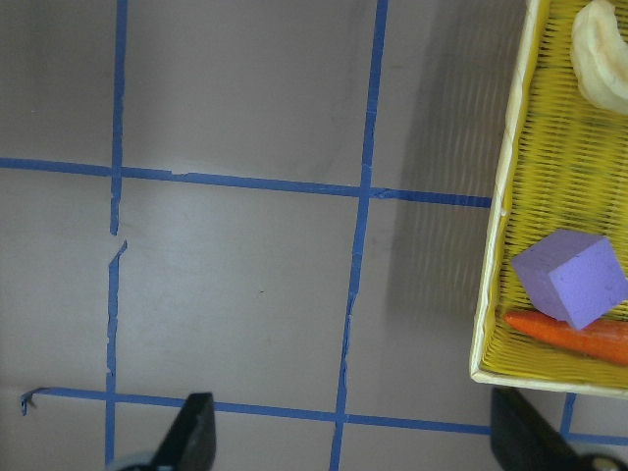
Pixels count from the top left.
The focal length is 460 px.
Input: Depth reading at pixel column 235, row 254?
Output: Approx. 45.6 cm
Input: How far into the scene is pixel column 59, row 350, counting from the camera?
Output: Approx. 47.6 cm
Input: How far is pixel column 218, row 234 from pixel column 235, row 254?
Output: Approx. 2.7 cm
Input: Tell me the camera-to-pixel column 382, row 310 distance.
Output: Approx. 46.1 cm
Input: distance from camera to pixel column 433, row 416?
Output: Approx. 47.8 cm
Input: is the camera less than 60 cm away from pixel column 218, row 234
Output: Yes
